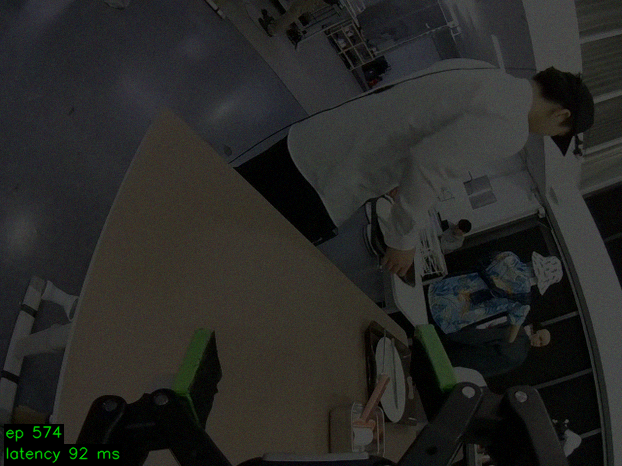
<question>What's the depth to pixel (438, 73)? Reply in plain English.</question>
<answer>From where the picture was taken, pixel (438, 73) is about 0.75m away.</answer>
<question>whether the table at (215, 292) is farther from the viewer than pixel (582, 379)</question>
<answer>no</answer>
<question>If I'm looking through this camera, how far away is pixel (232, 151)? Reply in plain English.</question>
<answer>From where the picture was taken, pixel (232, 151) is about 2.09m away.</answer>
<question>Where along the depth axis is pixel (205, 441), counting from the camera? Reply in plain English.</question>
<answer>The distance from the camera to pixel (205, 441) is 0.08m.</answer>
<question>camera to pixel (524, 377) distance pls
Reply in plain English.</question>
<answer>Relative to the camera, pixel (524, 377) sits at a depth of 3.54m.</answer>
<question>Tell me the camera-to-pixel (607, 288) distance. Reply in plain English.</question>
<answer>The range from the camera to pixel (607, 288) is 3.06m.</answer>
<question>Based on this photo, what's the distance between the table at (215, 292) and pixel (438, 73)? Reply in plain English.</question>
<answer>The estimated distance from pixel (438, 73) to the table at (215, 292) is 0.71m.</answer>
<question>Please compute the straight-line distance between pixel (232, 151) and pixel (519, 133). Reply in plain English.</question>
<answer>The distance from pixel (232, 151) to pixel (519, 133) is 1.71m.</answer>
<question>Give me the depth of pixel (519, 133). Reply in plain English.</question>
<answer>The range from the camera to pixel (519, 133) is 0.71m.</answer>
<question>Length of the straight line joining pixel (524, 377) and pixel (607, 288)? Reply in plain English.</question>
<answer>The distance of pixel (524, 377) from pixel (607, 288) is about 1.50m.</answer>
